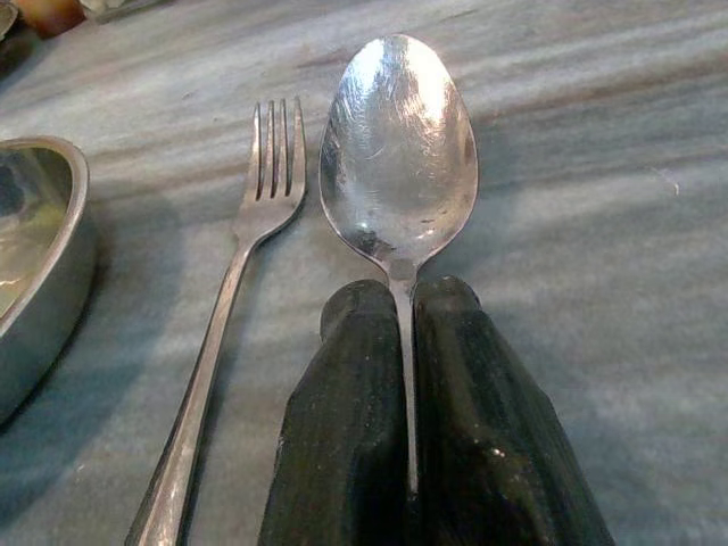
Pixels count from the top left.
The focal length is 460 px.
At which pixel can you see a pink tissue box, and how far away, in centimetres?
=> pink tissue box not found
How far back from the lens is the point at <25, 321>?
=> 11.0 centimeters
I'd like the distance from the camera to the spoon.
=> 12.6 centimeters
